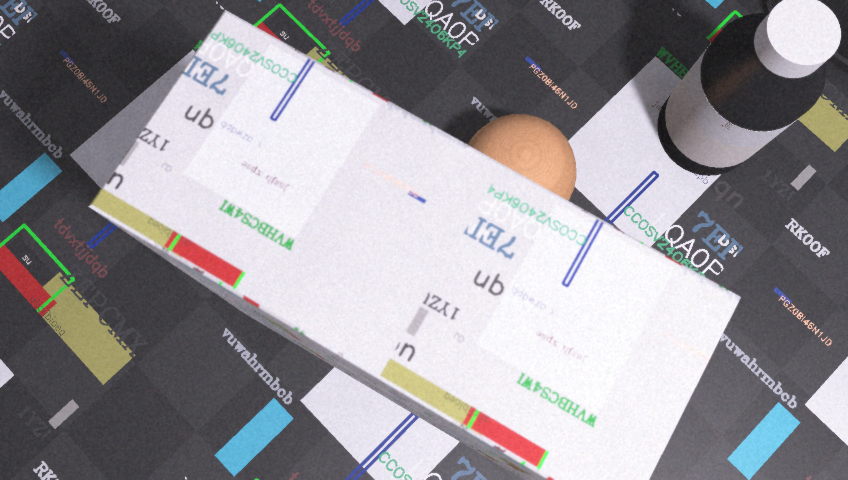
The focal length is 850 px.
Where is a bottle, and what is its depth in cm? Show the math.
Position in the image: (749, 86)
Endpoints: (710, 44), (790, 124)
Apparent span = √((790 − 710)² + (124 − 44)²) = 113 px
True span ≈ 4.9 cm
Depth = focal length × true span / apparent span = 850 × 4.9 / 113 = 36.9 cm
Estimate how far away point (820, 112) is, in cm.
46.0
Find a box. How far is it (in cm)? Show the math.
Position in the image: (417, 262)
Endpoints: (149, 119), (680, 414)
Apparent span = √((680 − 149)² + (414 − 119)²) = 607 px
True span ≈ 15.6 cm
Depth = focal length × true span / apparent span = 850 × 15.6 / 607 = 21.8 cm
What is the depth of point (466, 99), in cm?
45.8
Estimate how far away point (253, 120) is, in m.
0.225
